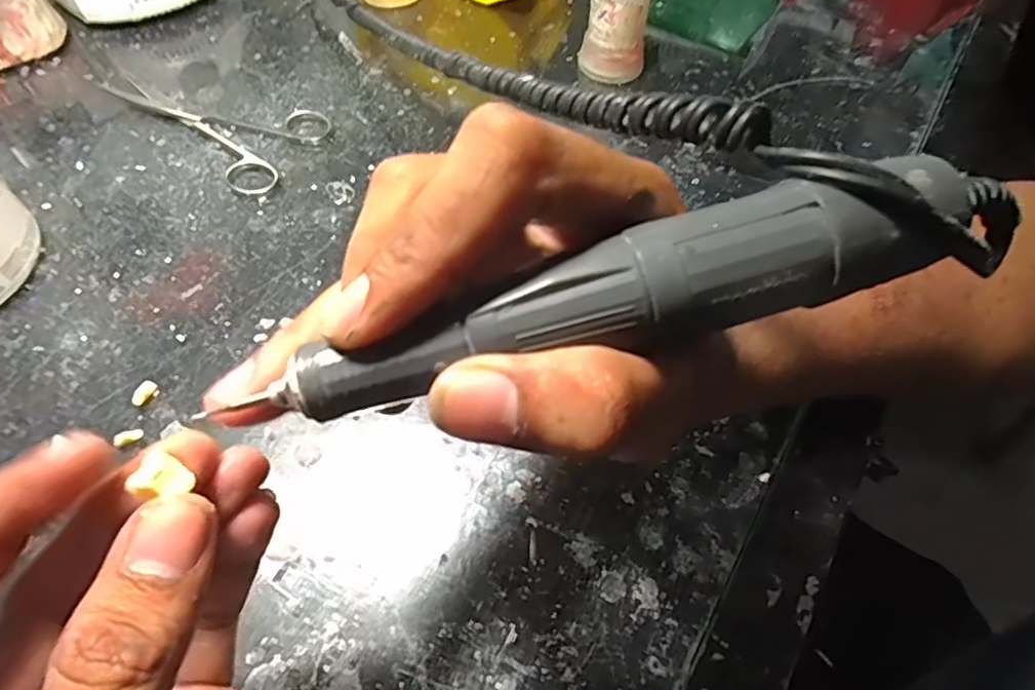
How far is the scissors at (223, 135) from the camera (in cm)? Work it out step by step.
Opposite edges: (99, 88), (330, 123)
True span parallel to the image plane ≈ 13.9 cm
Span in the image = √((330 - 99)² + (123 - 88)²) = 234 px
Focal length ≈ 590 px
Depth = focal length · true span / span in the image = 590 · 13.9 / 234 = 35.0 cm
